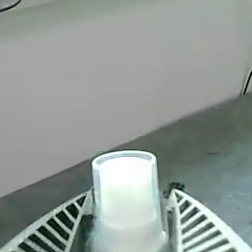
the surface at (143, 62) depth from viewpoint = 56.6 centimeters
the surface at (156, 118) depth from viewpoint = 63.1 centimeters
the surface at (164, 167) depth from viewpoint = 56.3 centimeters
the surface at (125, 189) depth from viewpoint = 12.4 centimeters
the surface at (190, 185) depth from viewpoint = 52.9 centimeters
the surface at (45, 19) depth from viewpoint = 45.3 centimeters
